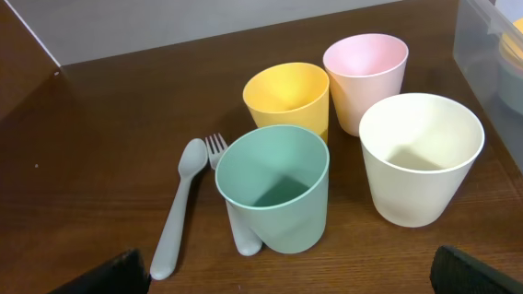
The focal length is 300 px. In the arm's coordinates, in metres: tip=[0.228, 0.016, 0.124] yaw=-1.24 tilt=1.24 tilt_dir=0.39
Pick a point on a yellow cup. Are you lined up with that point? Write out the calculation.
Yellow cup: pixel (286, 90)
Where the gripper would land if it went straight down: below the picture
Error right in the picture ≈ -0.020 m
Error up in the picture ≈ 0.214 m
Picture right, in the arm's axes = (cos(yaw), sin(yaw)) = (cos(-1.24), sin(-1.24)) = (0.325, -0.946)
Picture up, in the arm's axes = (-sin(yaw), cos(yaw)) = (0.946, 0.325)
Move = error right × picture right + error up × picture up = -0.020 × (0.325, -0.946) + 0.214 × (0.946, 0.325) = (0.196, 0.088) m
Target = tip + move = (0.228, 0.016) + (0.196, 0.088) = (0.424, 0.104) m
Length of the move = √(0.196² + 0.088²) = 0.215 m
Lined up (within 0.02 m)? 0.215 ≥ 0.02, so no
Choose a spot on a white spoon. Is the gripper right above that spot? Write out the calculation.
White spoon: pixel (194, 157)
Where the gripper would land if it went straight down: below the picture
Error right in the picture ≈ -0.133 m
Error up in the picture ≈ 0.191 m
Picture right, in the arm's axes = (cos(yaw), sin(yaw)) = (cos(-1.24), sin(-1.24)) = (0.325, -0.946)
Picture up, in the arm's axes = (-sin(yaw), cos(yaw)) = (0.946, 0.325)
Move = error right × picture right + error up × picture up = -0.133 × (0.325, -0.946) + 0.191 × (0.946, 0.325) = (0.137, 0.188) m
Target = tip + move = (0.228, 0.016) + (0.137, 0.188) = (0.365, 0.204) m
Length of the move = √(0.137² + 0.188²) = 0.233 m
Lined up (within 0.02 m)? 0.233 ≥ 0.02, so no
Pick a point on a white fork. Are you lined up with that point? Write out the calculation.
White fork: pixel (248, 241)
Where the gripper would land if it went straight down: below the picture
Error right in the picture ≈ -0.062 m
Error up in the picture ≈ 0.085 m
Picture right, in the arm's axes = (cos(yaw), sin(yaw)) = (cos(-1.24), sin(-1.24)) = (0.325, -0.946)
Picture up, in the arm's axes = (-sin(yaw), cos(yaw)) = (0.946, 0.325)
Move = error right × picture right + error up × picture up = -0.062 × (0.325, -0.946) + 0.085 × (0.946, 0.325) = (0.060, 0.086) m
Target = tip + move = (0.228, 0.016) + (0.060, 0.086) = (0.288, 0.102) m
Length of the move = √(0.060² + 0.086²) = 0.105 m
Lined up (within 0.02 m)? 0.105 ≥ 0.02, so no
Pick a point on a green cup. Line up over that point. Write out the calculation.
Green cup: pixel (272, 170)
Where the gripper would land if it went straight down: below the picture
Error right in the picture ≈ -0.034 m
Error up in the picture ≈ 0.126 m
Picture right, in the arm's axes = (cos(yaw), sin(yaw)) = (cos(-1.24), sin(-1.24)) = (0.325, -0.946)
Picture up, in the arm's axes = (-sin(yaw), cos(yaw)) = (0.946, 0.325)
Move = error right × picture right + error up × picture up = -0.034 × (0.325, -0.946) + 0.126 × (0.946, 0.325) = (0.108, 0.073) m
Target = tip + move = (0.228, 0.016) + (0.108, 0.073) = (0.336, 0.089) m
Length of the move = √(0.108² + 0.073²) = 0.130 m
Lined up already (within 0.02 m)? 0.130 ≥ 0.02, so no
